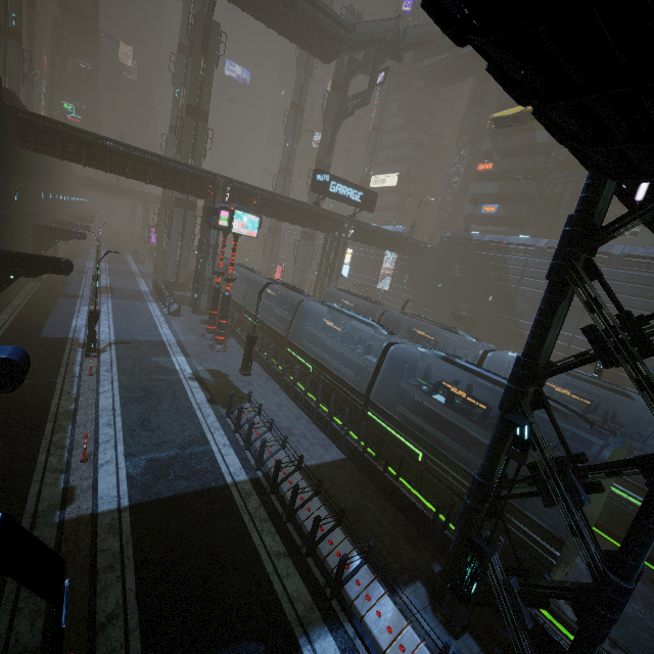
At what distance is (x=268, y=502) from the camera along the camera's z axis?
10.4 metres

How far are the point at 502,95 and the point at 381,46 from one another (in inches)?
834

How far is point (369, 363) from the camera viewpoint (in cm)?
1619

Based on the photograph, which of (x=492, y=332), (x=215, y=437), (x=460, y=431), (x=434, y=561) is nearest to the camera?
(x=434, y=561)

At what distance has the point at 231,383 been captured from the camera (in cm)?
1791

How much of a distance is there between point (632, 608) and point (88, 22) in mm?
96429

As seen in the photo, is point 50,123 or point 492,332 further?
point 492,332

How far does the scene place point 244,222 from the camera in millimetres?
20641

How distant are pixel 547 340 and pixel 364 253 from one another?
47.0 meters

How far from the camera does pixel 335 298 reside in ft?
98.9

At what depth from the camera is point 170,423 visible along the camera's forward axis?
519 inches

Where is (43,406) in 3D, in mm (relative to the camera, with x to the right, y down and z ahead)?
(-10806, 3018, 12461)

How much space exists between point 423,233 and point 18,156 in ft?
209

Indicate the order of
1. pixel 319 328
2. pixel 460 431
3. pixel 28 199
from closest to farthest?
1. pixel 460 431
2. pixel 319 328
3. pixel 28 199

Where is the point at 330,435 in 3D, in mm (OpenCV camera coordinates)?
(160, 4873, 14641)

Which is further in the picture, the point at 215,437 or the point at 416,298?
the point at 416,298

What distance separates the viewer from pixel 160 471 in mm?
10602

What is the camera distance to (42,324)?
19922mm

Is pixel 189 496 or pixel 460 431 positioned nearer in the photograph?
pixel 189 496

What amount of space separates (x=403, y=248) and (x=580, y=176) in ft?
71.6

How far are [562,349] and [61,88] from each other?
373 feet

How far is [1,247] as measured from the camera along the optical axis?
19281mm

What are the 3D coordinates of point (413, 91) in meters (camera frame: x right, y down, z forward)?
(16.50, -45.00, 62.47)
